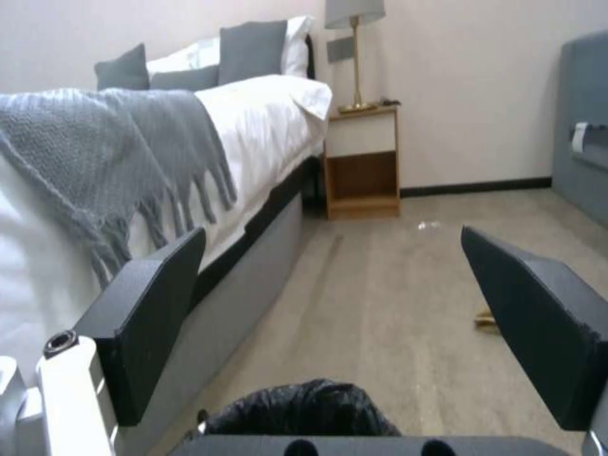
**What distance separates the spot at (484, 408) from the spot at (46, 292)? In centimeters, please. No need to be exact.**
Best guess: 77 centimeters.

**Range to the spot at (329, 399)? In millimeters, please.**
It's roughly 319 millimeters from the lens.

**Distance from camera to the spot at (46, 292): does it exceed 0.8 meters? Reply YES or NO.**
NO

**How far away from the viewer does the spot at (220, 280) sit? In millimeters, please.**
Roughly 820 millimeters from the viewpoint.

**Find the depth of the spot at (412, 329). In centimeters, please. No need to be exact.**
89 centimeters.

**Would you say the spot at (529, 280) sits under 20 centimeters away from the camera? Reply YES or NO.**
YES

